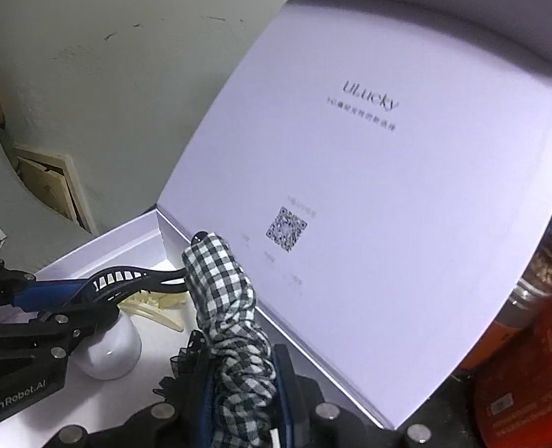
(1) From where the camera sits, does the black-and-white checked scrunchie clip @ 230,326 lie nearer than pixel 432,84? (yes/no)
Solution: yes
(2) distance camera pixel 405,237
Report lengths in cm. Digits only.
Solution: 13.6
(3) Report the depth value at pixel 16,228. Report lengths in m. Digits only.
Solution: 0.582
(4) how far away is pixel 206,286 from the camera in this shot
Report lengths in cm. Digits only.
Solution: 11.2
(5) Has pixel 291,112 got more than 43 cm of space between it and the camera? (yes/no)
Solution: no
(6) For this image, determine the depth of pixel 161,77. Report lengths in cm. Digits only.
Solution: 38.9
